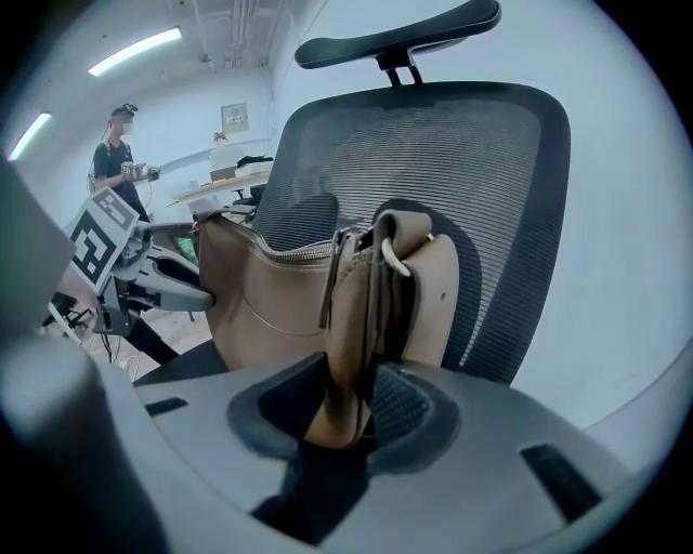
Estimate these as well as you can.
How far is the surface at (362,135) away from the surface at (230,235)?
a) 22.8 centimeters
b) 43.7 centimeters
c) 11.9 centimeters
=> a)
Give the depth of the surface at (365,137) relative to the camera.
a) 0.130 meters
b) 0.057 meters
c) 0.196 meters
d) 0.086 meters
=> c)
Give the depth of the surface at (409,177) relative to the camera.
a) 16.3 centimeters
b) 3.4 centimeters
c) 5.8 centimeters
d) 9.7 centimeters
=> a)
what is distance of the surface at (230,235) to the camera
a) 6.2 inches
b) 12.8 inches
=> a)
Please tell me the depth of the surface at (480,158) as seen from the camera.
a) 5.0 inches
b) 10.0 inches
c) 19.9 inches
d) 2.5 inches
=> a)
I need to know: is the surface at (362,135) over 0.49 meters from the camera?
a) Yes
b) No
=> b)
